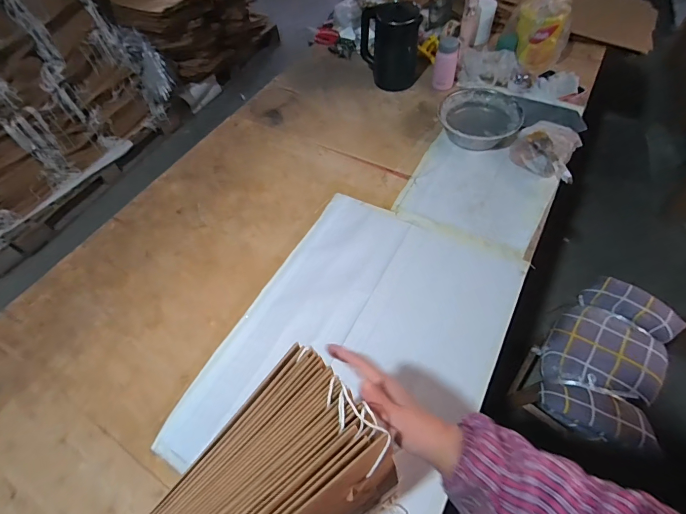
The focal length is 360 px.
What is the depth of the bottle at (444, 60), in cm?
118.8
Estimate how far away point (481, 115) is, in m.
1.03
